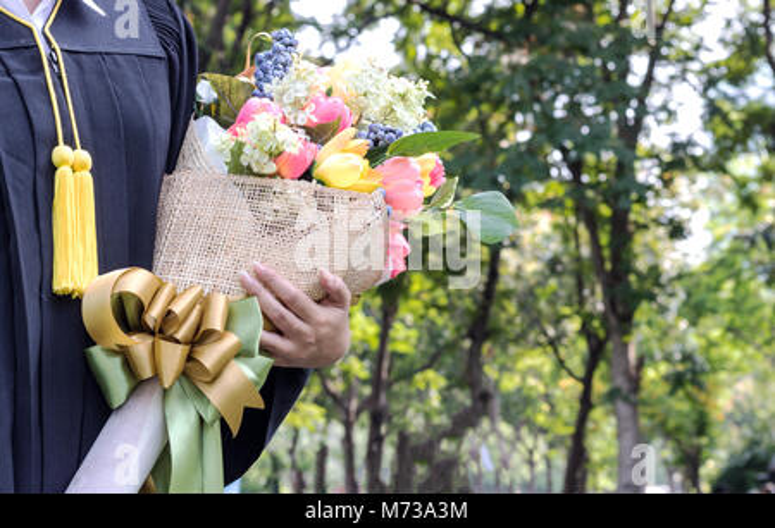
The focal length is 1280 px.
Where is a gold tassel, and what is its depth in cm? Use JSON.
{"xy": [73, 222], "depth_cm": 117.7}
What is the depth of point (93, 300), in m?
1.16
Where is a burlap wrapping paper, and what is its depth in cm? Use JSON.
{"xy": [264, 229], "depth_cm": 123.4}
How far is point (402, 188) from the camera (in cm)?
127.6
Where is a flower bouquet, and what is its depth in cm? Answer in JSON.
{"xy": [274, 212], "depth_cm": 122.3}
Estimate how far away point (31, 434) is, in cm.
114.6
